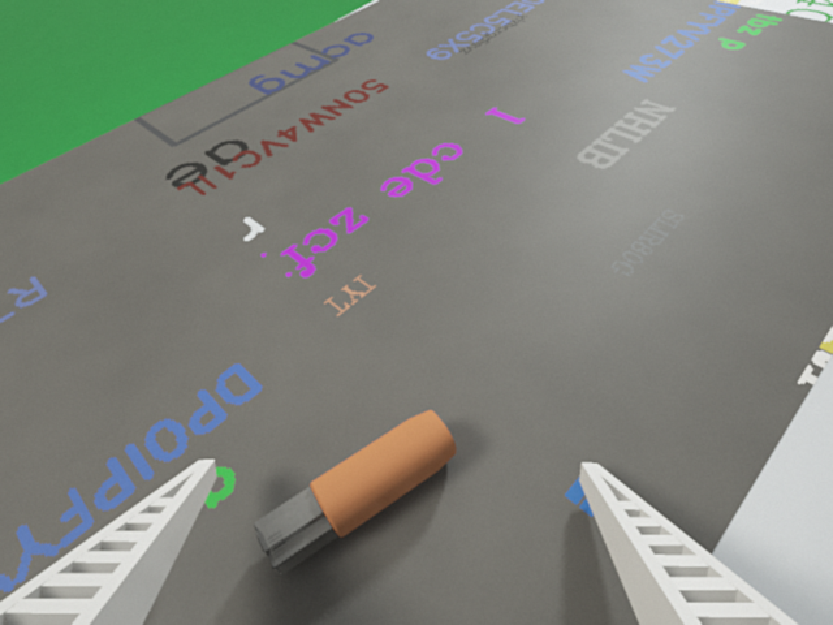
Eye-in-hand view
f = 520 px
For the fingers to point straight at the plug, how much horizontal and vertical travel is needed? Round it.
1 cm to the left, 0 cm down
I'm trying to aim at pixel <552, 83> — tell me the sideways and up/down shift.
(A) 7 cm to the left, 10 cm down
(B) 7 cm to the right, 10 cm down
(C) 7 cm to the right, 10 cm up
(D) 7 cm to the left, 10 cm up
C
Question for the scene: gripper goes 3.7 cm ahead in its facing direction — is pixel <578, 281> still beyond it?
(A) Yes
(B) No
A
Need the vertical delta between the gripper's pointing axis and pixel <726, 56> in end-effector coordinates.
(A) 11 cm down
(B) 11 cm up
B
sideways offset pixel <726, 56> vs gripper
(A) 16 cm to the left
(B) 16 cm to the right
B
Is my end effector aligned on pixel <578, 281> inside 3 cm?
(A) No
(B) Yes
A
